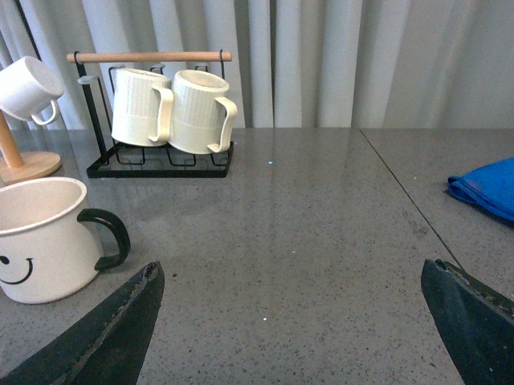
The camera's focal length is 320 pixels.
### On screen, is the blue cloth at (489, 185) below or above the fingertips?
In the picture, the blue cloth at (489, 185) is above the fingertips.

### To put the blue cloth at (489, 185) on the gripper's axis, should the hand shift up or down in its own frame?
Go down.

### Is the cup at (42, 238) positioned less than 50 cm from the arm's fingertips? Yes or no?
yes

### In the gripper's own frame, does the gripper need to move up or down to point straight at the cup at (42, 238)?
The gripper should go down.

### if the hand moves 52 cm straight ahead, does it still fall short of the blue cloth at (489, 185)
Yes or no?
no

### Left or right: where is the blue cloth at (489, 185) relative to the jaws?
Right, that's it.

